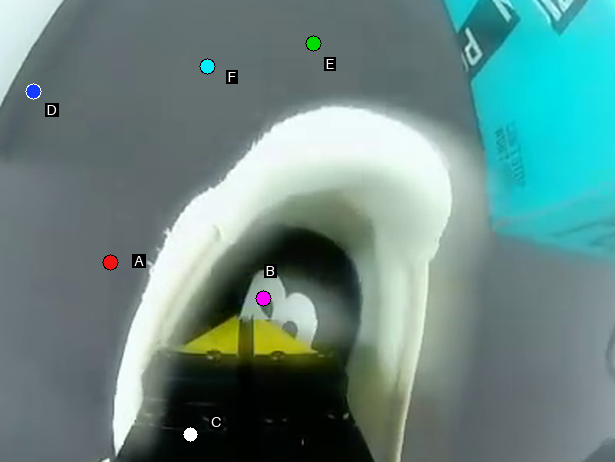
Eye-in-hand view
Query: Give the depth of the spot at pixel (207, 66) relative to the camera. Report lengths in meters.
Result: About 0.172 m.
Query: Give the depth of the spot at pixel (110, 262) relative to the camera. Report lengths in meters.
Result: 0.139 m or so.
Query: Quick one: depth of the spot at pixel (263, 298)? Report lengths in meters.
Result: I'd estimate 0.129 m.
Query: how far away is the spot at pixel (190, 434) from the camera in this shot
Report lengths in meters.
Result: Roughly 0.062 m from the viewpoint.
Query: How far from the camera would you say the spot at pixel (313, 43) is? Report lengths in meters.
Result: 0.198 m or so.
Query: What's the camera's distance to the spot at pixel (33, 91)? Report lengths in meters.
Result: The depth is 0.137 m.
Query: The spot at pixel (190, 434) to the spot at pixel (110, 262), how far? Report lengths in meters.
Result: Roughly 0.108 m.
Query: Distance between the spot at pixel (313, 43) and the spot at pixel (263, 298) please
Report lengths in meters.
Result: Estimated: 0.169 m.
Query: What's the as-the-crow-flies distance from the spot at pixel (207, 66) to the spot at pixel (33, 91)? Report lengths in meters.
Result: 0.114 m
